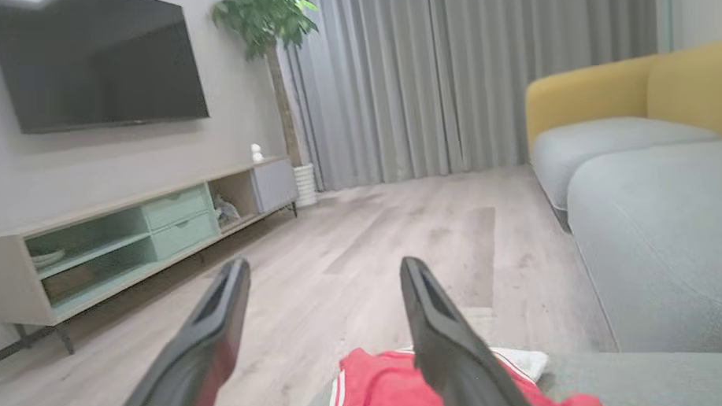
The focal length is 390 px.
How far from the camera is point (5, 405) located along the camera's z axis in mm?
1048

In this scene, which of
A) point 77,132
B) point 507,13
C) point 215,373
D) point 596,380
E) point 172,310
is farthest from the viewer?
point 507,13

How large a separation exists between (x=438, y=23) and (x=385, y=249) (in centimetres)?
241.2

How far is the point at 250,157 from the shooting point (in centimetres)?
312.9

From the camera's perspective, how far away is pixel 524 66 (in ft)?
11.066

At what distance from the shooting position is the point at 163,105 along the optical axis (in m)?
2.234

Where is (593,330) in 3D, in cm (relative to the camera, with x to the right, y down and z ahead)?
(59.5, 33.0, 100.7)

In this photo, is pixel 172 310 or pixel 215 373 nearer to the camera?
pixel 215 373

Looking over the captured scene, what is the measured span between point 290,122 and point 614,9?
2.608 metres

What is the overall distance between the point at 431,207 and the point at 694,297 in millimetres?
2082

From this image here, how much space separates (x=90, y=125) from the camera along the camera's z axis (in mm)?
1779

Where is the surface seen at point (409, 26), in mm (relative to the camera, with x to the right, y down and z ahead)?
(418, -1539, 3561)

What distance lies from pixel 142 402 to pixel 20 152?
212.9 cm

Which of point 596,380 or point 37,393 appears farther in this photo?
point 37,393

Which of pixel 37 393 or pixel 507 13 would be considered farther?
pixel 507 13

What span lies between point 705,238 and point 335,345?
884mm

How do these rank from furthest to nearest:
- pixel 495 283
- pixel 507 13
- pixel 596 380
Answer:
pixel 507 13 → pixel 495 283 → pixel 596 380

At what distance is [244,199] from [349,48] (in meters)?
1.946

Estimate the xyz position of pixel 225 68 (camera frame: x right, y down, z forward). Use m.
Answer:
(-1.046, -1.043, 2.982)

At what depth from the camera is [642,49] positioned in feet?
10.257

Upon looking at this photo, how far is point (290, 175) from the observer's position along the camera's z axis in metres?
3.003

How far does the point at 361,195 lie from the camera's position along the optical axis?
3.466m

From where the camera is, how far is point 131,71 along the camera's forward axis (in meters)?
2.048
